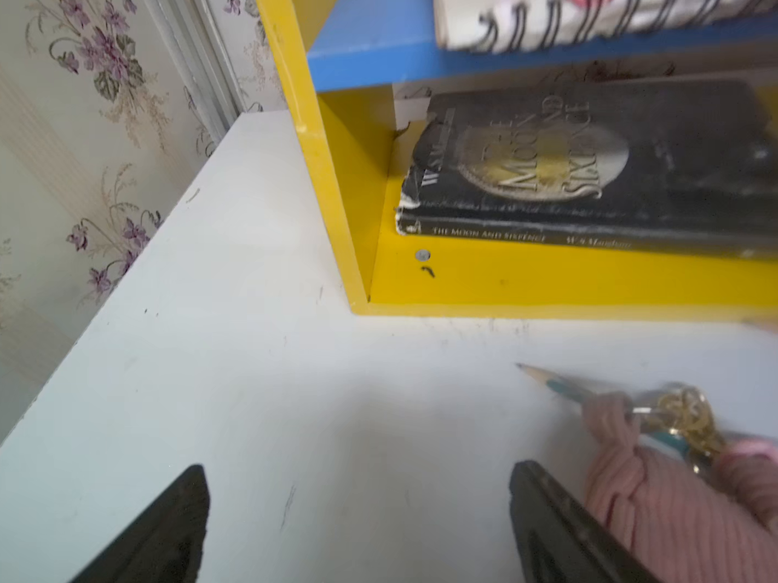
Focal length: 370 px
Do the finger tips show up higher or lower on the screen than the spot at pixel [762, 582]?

higher

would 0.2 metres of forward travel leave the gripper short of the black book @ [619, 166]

no

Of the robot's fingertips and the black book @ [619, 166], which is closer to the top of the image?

the black book @ [619, 166]

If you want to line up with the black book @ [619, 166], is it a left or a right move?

right

